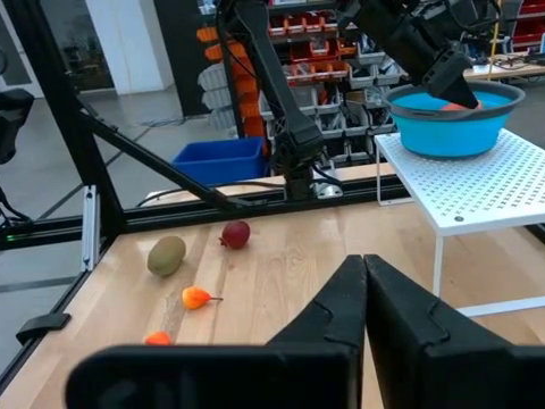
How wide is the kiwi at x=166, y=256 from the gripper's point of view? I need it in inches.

That'd be about 1.9 inches.

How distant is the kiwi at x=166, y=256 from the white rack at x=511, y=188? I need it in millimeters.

Roughly 496 millimeters in a straight line.

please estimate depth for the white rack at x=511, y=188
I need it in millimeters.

Roughly 436 millimeters from the viewpoint.

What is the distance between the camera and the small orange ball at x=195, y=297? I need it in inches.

Looks like 19.5 inches.

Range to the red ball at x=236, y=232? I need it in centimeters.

About 60.8 centimeters.

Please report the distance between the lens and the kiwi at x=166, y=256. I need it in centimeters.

The depth is 56.6 centimeters.

